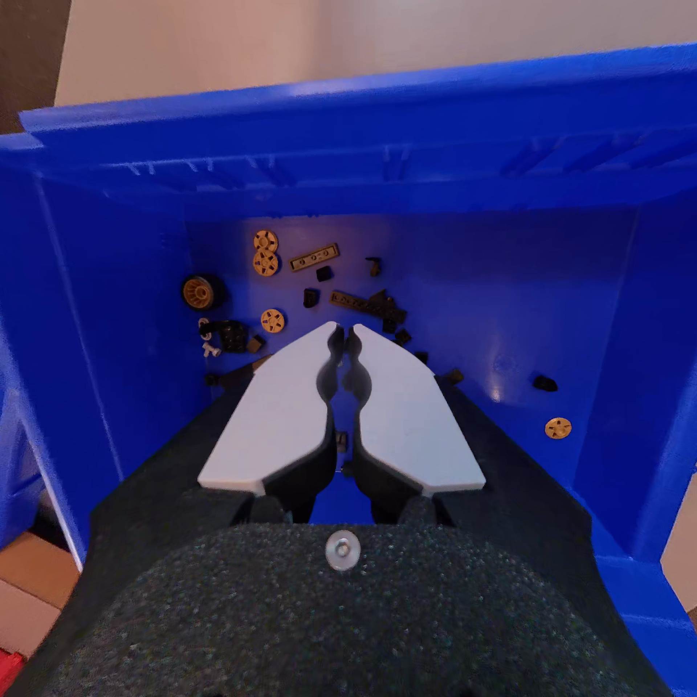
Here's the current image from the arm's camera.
At what distance from the camera does pixel (534, 253) appear? I need it in inches. Just the number.
6.5

How much further away from here is pixel (489, 396) than pixel (138, 458)? I need it in inches. Just the number.
1.2

Compare the depth of pixel (280, 187) and pixel (517, 243). Which is farther?
pixel (517, 243)

How far off is pixel (20, 595) from whoever took this picture? I need it in inches. Just the number.
8.6

camera to pixel (256, 610) distance pls
I need it in inches. Just the number.
1.7

Find the distance between pixel (20, 595) and pixel (534, 253). I need it in inches. Just the number.
16.8

